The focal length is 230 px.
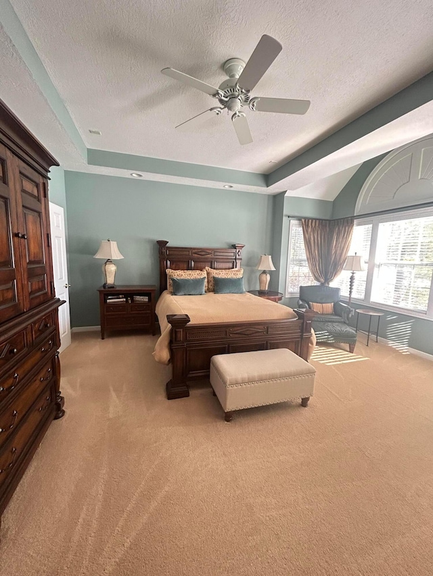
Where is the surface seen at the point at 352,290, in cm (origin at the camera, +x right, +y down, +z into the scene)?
(259, 4, 445)

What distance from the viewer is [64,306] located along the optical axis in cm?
348

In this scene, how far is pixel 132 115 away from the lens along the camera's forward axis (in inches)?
102

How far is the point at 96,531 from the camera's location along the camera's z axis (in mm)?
1213

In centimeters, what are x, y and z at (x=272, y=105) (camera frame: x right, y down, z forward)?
(47, -152, 194)

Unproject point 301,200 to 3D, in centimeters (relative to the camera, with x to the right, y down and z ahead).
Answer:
(177, -184, 486)

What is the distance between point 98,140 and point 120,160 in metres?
0.43

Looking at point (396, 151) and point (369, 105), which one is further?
point (396, 151)

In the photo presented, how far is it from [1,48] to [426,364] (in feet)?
17.3

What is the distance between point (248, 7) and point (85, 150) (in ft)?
9.41

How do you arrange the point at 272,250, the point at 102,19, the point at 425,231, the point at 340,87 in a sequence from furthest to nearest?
the point at 272,250
the point at 425,231
the point at 340,87
the point at 102,19

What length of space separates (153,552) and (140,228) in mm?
4063

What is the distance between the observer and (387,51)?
173 centimetres

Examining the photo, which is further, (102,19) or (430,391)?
(430,391)

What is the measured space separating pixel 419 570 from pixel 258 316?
1.98m

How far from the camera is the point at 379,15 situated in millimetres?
1482

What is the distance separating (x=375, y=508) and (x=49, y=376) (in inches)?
94.3

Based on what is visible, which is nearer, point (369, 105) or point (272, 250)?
point (369, 105)

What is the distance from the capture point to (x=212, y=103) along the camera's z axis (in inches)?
94.7

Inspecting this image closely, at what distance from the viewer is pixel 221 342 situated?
2520 millimetres

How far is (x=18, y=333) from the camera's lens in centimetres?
135

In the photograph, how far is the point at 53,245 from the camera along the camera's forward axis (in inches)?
122

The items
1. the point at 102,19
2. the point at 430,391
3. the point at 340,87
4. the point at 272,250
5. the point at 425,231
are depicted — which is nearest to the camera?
the point at 102,19
